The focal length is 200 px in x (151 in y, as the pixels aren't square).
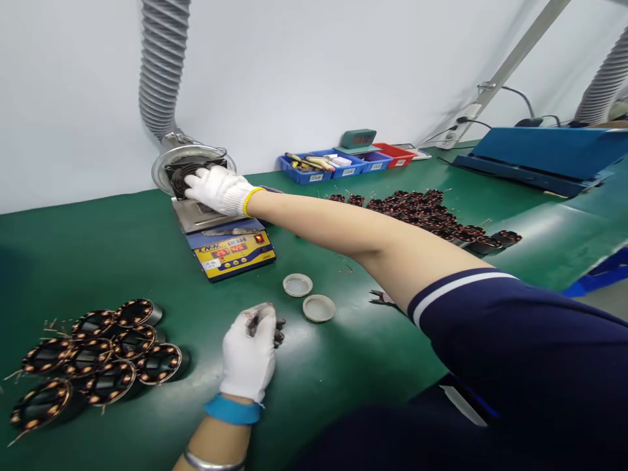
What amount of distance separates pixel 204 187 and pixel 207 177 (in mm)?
22

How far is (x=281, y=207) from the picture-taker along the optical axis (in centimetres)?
25.1

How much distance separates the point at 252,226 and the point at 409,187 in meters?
0.681

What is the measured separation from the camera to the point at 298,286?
37.4 cm

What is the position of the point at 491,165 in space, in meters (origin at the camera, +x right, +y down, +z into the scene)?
(0.670, -0.362, 0.931)

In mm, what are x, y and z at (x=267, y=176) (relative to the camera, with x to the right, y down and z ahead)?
(-177, -292, 742)

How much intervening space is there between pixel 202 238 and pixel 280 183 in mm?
448

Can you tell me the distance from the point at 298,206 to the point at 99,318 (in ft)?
1.212

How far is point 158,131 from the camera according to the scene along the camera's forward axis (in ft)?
1.404

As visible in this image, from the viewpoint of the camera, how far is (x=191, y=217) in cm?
36.1

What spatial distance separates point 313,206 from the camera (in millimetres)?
234

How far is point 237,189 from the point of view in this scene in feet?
0.925

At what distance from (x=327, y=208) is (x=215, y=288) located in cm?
29.6

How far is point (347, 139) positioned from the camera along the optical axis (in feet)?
2.754

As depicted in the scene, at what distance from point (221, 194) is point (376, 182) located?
0.661m

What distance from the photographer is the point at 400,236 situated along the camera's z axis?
201 mm

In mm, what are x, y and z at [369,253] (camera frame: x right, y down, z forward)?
(53, 24, 216)

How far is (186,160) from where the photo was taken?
0.363m
